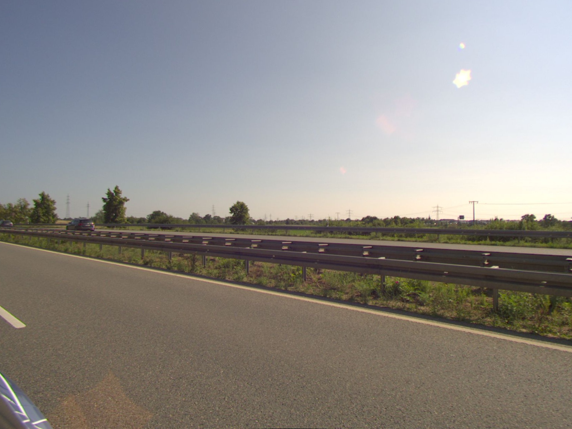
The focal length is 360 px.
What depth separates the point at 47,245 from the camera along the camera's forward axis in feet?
69.5

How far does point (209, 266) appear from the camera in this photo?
36.4 ft

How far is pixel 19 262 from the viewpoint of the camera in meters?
12.8

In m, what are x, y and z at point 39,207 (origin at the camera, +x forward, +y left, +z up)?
(76.29, 51.91, 1.45)

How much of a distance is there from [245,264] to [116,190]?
56097 mm

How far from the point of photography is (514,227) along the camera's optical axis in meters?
21.7

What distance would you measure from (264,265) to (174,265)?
301 cm

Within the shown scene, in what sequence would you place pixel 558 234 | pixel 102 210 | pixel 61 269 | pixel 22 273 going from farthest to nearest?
pixel 102 210
pixel 558 234
pixel 61 269
pixel 22 273

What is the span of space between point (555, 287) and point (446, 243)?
1590 centimetres

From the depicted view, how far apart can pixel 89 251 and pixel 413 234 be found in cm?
1766

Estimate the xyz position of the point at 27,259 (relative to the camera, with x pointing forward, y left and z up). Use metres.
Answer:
(14.11, 10.06, -1.69)

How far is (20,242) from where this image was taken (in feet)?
77.9

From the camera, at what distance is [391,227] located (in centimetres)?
2748

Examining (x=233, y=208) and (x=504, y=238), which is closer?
(x=504, y=238)

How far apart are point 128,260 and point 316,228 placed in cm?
1481

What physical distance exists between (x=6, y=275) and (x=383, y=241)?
60.6 feet

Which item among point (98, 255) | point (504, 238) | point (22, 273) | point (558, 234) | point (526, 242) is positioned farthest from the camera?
point (504, 238)

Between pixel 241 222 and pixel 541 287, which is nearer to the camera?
pixel 541 287

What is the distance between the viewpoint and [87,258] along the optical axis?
14266 mm

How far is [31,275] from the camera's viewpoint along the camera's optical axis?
990 cm

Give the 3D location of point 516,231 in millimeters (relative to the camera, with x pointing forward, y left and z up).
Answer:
(17807, -11650, -856)

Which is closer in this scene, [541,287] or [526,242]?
[541,287]

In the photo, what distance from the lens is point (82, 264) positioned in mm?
12371
